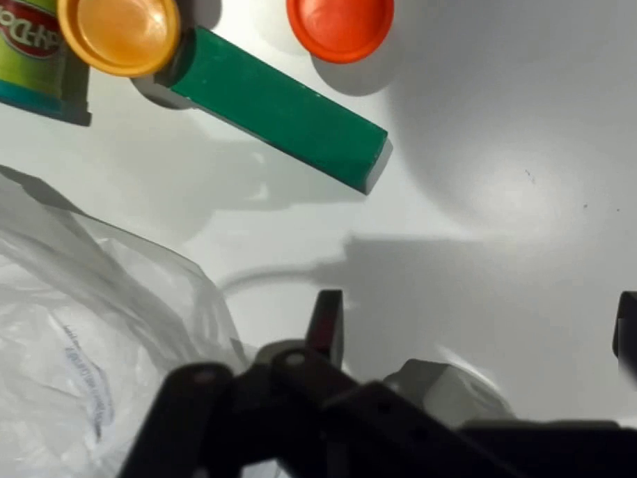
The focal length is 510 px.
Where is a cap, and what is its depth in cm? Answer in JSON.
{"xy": [337, 13], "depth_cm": 24.3}
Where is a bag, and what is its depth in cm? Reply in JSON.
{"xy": [84, 334], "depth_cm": 30.7}
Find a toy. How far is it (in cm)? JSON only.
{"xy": [7, 63], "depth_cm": 23.7}
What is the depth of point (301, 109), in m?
0.268
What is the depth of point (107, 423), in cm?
31.4
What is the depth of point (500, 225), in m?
0.331
